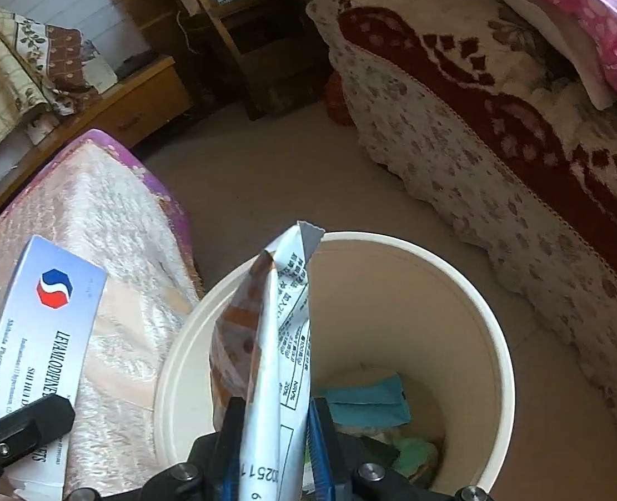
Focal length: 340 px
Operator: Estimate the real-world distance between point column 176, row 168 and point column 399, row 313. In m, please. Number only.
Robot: 1.231
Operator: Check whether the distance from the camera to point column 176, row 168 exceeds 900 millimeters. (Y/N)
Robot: Y
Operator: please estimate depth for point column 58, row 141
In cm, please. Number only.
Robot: 108.7
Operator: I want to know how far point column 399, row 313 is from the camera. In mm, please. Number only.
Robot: 311
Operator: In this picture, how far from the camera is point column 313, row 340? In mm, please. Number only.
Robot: 378
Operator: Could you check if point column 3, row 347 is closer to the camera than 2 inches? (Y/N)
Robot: N
